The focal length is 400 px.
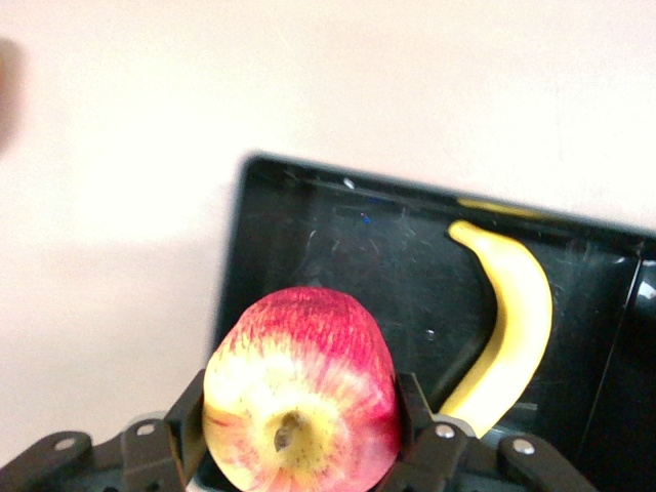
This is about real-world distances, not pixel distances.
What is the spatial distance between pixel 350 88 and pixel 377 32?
0.050 meters

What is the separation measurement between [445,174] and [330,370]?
253 mm

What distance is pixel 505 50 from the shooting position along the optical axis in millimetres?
316

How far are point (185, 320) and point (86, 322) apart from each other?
10.4 centimetres

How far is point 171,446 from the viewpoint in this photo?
105 millimetres

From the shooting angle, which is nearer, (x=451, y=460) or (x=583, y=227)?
(x=451, y=460)

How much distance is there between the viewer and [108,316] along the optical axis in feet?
1.271

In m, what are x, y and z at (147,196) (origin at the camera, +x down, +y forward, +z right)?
(-0.050, 0.368, -0.171)

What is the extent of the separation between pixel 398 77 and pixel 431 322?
21.0 centimetres

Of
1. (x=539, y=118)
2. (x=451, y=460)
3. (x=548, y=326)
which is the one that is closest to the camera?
(x=451, y=460)

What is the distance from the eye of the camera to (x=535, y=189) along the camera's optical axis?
326 mm

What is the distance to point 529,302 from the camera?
11.69 inches

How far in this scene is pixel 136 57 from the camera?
35.3 centimetres

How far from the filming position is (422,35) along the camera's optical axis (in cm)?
32.2

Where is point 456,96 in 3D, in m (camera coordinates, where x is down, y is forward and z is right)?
(-0.126, 0.324, 0.103)

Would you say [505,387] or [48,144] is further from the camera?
[48,144]

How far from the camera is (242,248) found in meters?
0.283

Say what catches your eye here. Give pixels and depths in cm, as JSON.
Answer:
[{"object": "apple", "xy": [301, 405], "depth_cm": 11.9}, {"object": "banana", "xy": [518, 328], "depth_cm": 30.1}]
